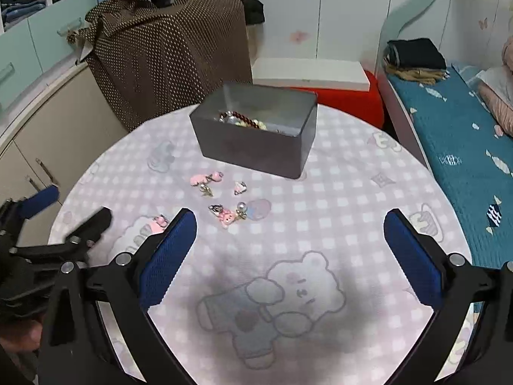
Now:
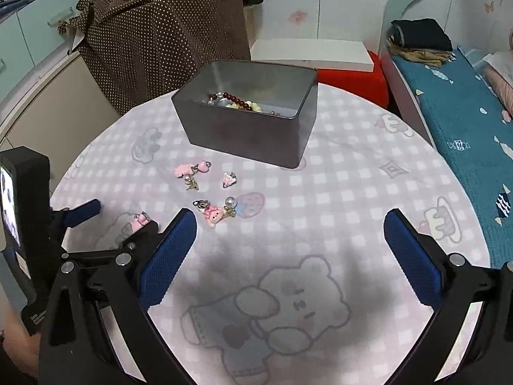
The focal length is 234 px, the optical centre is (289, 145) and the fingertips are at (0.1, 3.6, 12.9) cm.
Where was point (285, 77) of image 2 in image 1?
[288, 99]
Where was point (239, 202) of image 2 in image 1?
[249, 207]
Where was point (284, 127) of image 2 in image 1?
[288, 144]
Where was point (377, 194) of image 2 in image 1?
[368, 201]
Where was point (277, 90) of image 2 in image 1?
[281, 111]
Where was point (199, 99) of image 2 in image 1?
[210, 116]
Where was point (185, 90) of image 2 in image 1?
[199, 109]
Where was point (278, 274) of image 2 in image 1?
[283, 267]
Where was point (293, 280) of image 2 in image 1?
[296, 272]
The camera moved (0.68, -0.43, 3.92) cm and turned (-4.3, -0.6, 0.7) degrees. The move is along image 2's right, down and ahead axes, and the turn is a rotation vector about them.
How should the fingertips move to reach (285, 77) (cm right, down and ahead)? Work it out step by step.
Match in image 1: (288, 99)
Lens distortion: small
Without the rotation = (288, 99) rotated by (4.3, 0.6, -0.7) degrees = (290, 80)
Shift in x = 290 − 285 = 5 px, too small to triangulate
Estimated depth ≈ 27.1 cm
Right of the camera ≈ -0.5 cm
Down from the camera ≈ -8.2 cm
From the fingertips = (right, down, depth) − fingertips = (-0.5, -8.2, 27.1) − (0.1, 3.6, 12.9) = (-0.6, -11.8, 14.2) cm
Between the fingers? no
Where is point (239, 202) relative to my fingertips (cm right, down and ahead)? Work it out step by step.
Match in image 1: (249, 207)
Lens distortion: small
Without the rotation = (249, 207) rotated by (4.3, 0.6, -0.7) degrees = (253, 189)
Shift in x = 253 − 239 = 14 px
Pixels from centre = 253 − 289 = -36 px
Depth = (focal length × move right − pixels from centre × move ahead) ÷ shift = (234 × 0.68 − (-36) × 3.92) ÷ 14 = (159.12 − (-141.12)) ÷ 14 = 300.24 ÷ 14 = 21.4 cm
Right of the camera ≈ -4.8 cm
Down from the camera ≈ 5.4 cm
From the fingertips = (right, down, depth) − fingertips = (-4.8, 5.4, 21.4) − (0.1, 3.6, 12.9) = (-4.9, 1.8, 8.5) cm
Between the fingers? no
